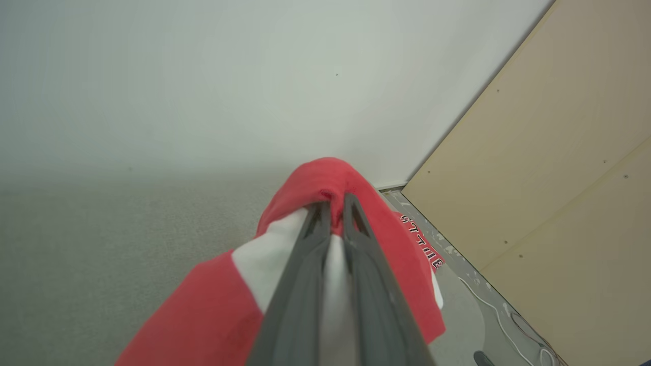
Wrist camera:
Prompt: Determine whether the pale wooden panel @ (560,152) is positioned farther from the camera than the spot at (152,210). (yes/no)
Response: yes

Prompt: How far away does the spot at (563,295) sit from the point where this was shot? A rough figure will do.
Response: 830 millimetres

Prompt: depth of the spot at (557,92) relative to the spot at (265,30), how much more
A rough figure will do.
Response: 317 millimetres

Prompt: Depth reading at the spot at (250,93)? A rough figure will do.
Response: 527 millimetres

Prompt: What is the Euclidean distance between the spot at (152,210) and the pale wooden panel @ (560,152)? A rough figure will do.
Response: 1129 millimetres

